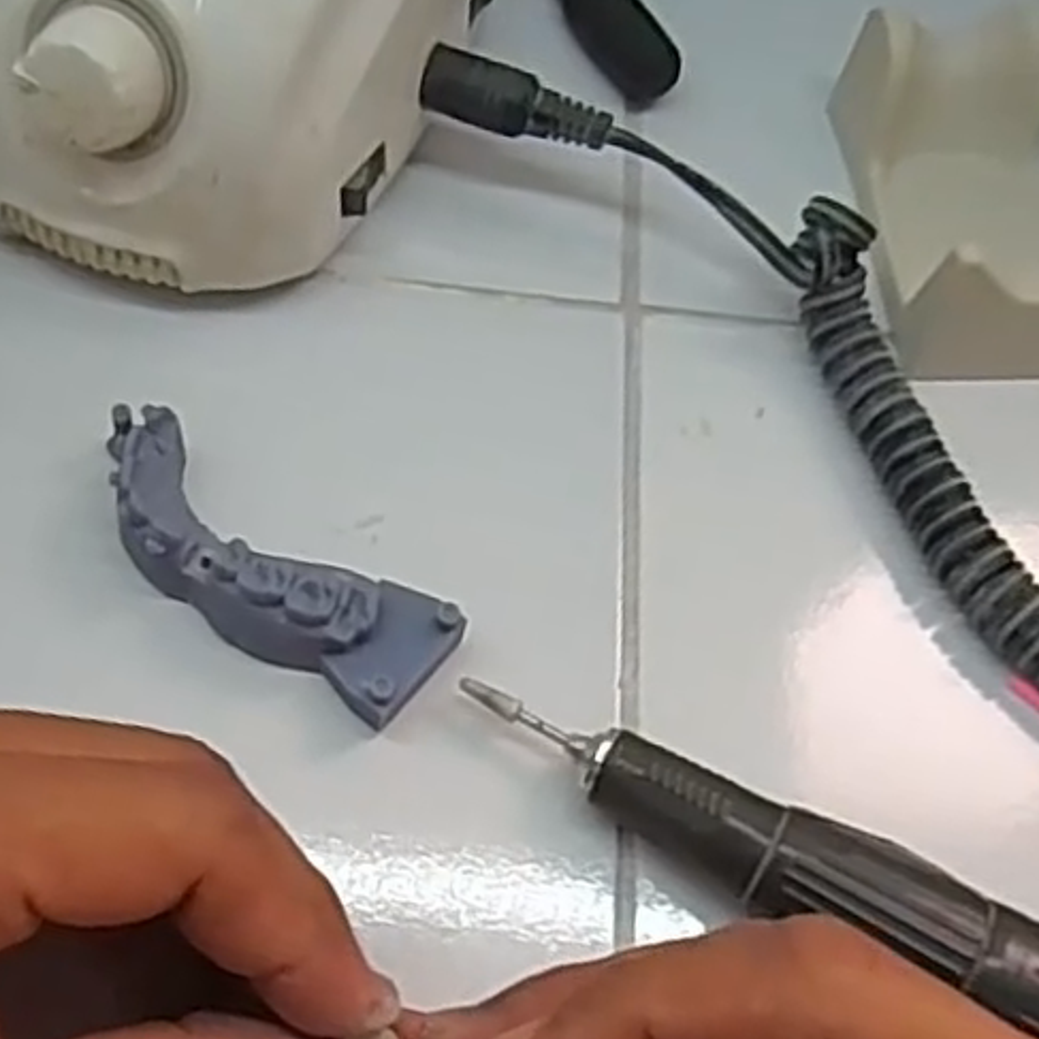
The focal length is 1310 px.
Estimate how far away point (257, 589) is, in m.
0.263
